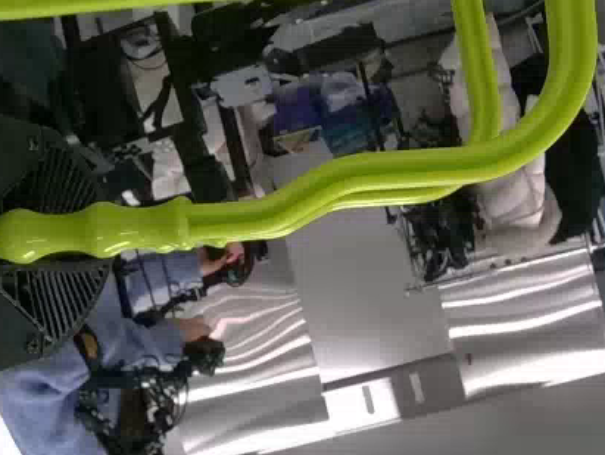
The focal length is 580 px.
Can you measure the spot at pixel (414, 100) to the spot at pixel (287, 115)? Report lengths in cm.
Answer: about 122.6 cm
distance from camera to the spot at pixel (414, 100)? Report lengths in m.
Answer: about 3.286 m
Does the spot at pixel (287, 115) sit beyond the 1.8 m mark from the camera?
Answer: yes
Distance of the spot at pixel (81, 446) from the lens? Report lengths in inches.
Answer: about 42.4 in
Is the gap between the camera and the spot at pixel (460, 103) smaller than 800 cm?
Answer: yes
